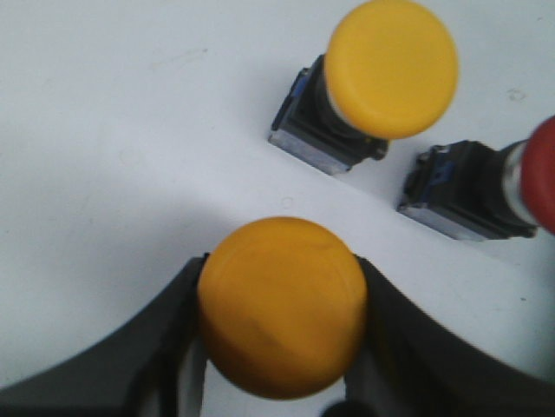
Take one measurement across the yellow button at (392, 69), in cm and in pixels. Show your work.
Real size ≈ 3.7 cm
Opposite edges: (324, 69), (457, 69)
Size in pixels = 457 − 324 = 133 px
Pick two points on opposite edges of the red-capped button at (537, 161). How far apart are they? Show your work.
Real size ≈ 2.8 cm
Opposite edges: (537, 128), (537, 221)
Size in pixels = 221 − 128 = 93 px
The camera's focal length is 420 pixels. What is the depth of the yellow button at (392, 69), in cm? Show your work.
Distance from the camera = focal length × real size ÷ size in pixels = 420 × 3.7 ÷ 133 = 11.7 cm
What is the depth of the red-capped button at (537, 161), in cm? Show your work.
Distance from the camera = focal length × real size ÷ size in pixels = 420 × 2.8 ÷ 93 = 12.6 cm
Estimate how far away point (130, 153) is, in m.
0.173
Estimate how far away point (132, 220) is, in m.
0.170
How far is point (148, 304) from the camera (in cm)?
9.3
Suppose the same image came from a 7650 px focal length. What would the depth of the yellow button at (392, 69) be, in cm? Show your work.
Distance from the camera = focal length × real size ÷ size in pixels = 7650 × 3.7 ÷ 133 = 212.8 cm
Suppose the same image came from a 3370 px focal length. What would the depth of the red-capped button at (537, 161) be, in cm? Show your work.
Distance from the camera = focal length × real size ÷ size in pixels = 3370 × 2.8 ÷ 93 = 101.5 cm
